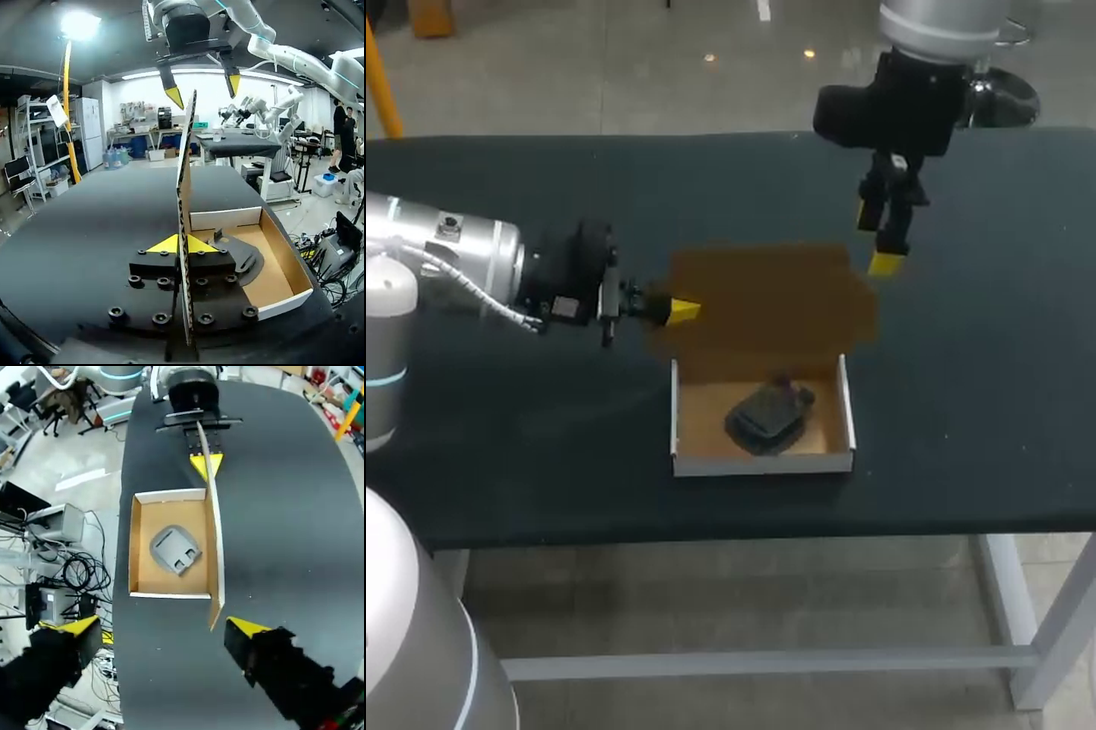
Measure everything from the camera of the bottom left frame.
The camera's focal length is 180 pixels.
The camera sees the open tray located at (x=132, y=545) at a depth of 344 mm.
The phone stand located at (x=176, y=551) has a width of 88 mm.
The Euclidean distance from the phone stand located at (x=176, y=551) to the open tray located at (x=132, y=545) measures 84 mm.
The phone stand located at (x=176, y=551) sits 332 mm from the camera.
